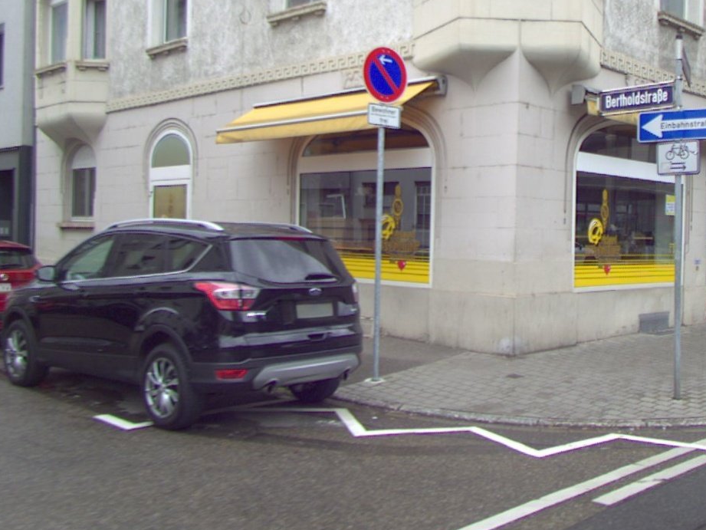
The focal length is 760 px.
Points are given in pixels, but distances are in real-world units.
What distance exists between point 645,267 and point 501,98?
3.65 m

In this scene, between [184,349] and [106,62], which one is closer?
[184,349]

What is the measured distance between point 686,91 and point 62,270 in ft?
30.5

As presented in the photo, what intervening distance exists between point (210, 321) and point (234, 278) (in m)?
0.38

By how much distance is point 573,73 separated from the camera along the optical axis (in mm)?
9464

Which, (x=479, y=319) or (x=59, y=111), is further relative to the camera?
(x=59, y=111)

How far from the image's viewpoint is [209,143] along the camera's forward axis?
13.7m

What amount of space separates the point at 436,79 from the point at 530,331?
3.33 metres

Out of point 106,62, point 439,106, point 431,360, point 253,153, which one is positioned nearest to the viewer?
point 431,360

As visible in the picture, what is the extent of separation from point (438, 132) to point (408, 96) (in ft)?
2.68

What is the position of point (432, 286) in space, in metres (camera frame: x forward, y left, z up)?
(10.03, -1.06, -0.28)

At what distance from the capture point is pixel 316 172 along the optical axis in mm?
12316

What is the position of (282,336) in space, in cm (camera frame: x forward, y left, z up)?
(633, 56, -56)

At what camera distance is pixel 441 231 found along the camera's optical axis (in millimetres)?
9933

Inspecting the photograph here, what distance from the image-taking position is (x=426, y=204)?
34.1 ft

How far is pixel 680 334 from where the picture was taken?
10.5m

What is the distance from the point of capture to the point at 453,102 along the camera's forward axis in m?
9.73

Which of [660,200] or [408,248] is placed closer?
[408,248]

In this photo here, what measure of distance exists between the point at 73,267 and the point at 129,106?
8455 millimetres

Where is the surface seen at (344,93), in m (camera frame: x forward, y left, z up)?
(10.82, 0.11, 2.35)

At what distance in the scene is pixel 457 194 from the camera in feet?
31.9

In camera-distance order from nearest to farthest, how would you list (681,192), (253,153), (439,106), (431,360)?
(431,360) → (439,106) → (681,192) → (253,153)

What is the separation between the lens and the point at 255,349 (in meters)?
6.06
